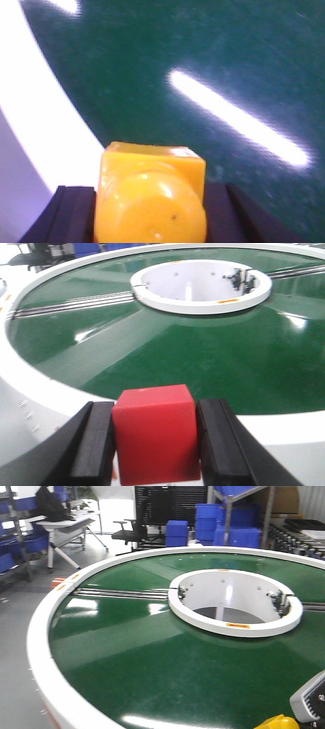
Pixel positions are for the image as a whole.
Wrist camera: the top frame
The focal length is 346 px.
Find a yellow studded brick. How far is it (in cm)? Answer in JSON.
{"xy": [151, 223], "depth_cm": 8.8}
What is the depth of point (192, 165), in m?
0.102
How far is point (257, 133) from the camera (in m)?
0.384
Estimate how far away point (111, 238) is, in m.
0.090
